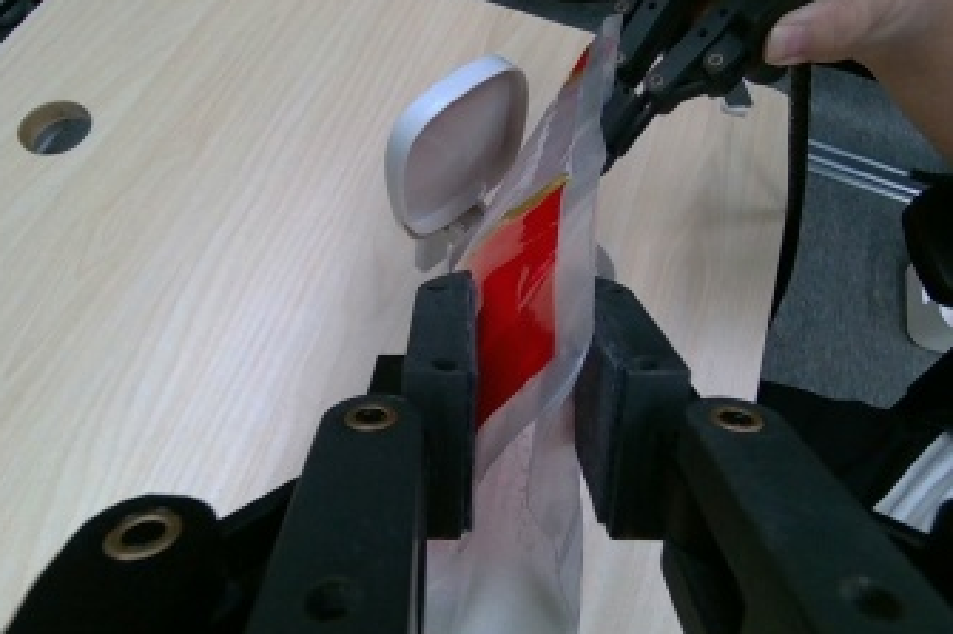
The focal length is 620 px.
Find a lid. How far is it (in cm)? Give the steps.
Position in the image: (456, 132)
Edges: (394, 205), (523, 77)
Size in pixels = sqrt((523 - 394)^2 + (205 - 77)^2) = 182 px
Real size ≈ 7.7 cm
Distance = focal length * real size / size in pixels = 620 * 7.7 / 182 = 26.2 cm
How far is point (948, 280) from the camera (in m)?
0.368
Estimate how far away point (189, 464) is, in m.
0.347
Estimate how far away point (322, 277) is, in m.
0.401
